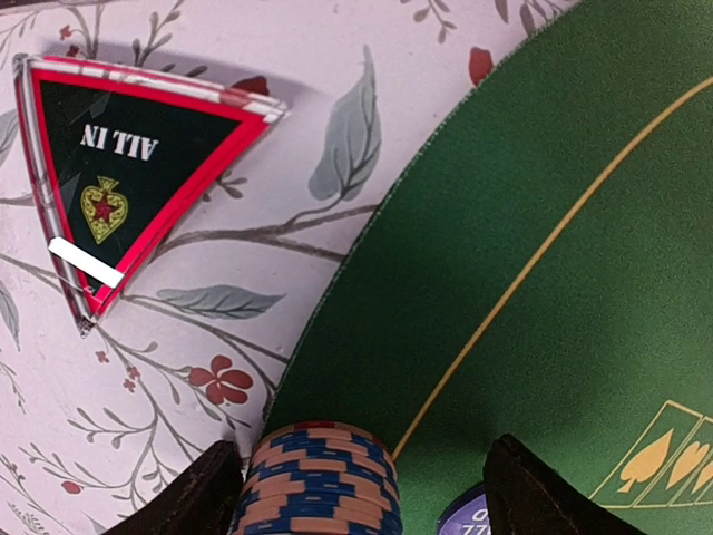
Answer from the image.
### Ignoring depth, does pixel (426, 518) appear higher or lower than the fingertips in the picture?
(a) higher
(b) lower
(b) lower

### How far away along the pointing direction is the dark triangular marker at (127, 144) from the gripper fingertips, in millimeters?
7 mm

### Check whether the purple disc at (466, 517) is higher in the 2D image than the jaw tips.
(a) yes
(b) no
(b) no

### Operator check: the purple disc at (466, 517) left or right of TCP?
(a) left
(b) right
(b) right

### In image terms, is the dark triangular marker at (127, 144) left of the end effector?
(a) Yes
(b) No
(a) Yes

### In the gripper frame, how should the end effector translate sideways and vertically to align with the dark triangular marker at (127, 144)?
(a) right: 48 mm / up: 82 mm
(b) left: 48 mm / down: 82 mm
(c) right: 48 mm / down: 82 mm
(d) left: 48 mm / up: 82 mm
(d) left: 48 mm / up: 82 mm

